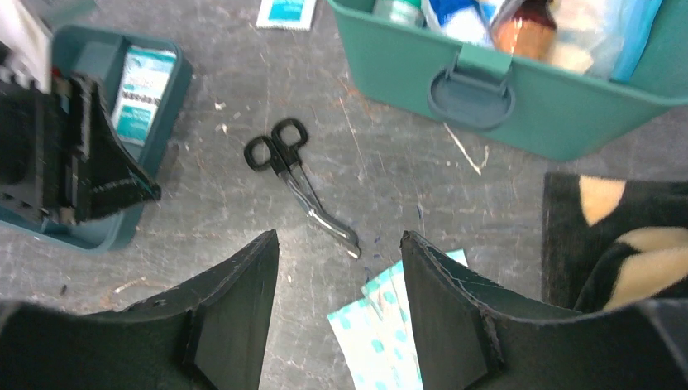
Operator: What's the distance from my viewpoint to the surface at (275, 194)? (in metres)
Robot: 0.328 m.
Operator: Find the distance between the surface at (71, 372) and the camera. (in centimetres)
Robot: 4.1 cm.
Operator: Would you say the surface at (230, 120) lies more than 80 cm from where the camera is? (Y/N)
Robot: N.
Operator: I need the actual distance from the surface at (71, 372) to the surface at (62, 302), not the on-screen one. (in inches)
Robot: 15.4 in.
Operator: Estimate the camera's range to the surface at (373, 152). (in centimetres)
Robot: 32.2 cm.
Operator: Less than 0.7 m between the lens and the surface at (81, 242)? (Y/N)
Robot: Y.
